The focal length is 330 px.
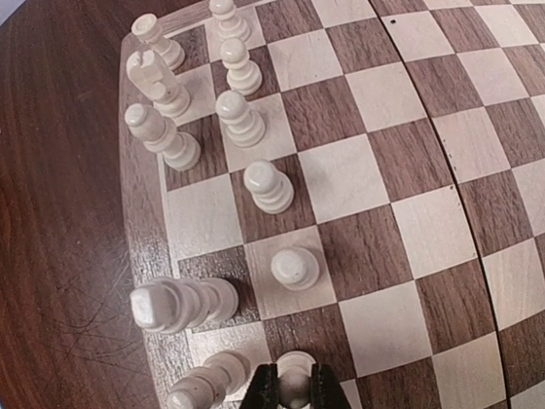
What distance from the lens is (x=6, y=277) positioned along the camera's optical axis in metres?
0.182

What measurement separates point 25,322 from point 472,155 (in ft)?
0.901

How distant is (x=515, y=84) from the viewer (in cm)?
12.1

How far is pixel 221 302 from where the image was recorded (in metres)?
0.112

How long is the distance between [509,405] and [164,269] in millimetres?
156

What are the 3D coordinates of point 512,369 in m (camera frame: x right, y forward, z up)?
(0.095, 0.096, -0.066)

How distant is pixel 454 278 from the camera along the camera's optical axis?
11.0 cm

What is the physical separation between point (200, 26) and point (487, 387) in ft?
0.722

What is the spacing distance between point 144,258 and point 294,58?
113 millimetres

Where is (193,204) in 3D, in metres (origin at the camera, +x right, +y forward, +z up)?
(-0.034, 0.138, 0.000)

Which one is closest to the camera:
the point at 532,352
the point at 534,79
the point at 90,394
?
the point at 532,352

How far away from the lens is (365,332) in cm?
11.2

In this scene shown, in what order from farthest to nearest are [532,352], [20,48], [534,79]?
[20,48]
[534,79]
[532,352]

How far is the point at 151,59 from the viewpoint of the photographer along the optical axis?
0.117 metres

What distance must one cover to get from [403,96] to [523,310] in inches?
4.07

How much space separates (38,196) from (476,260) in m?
0.256

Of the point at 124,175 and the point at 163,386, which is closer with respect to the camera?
the point at 163,386

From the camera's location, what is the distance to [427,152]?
0.123 m

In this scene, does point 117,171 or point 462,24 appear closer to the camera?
point 462,24

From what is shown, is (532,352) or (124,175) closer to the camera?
(532,352)

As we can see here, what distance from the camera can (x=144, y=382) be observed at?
0.485ft

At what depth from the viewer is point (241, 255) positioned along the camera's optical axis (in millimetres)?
128

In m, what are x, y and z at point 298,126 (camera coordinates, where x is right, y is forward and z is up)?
(0.011, 0.136, 0.033)
